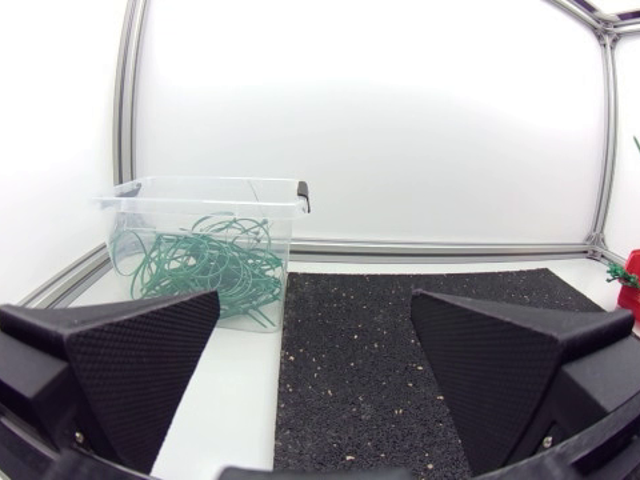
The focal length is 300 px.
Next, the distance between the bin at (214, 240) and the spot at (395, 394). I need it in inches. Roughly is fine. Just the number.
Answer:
10
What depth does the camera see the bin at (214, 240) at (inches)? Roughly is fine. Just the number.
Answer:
13
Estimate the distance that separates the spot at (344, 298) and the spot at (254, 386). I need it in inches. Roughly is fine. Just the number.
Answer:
8
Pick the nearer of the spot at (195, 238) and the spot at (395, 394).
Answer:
spot at (395, 394)
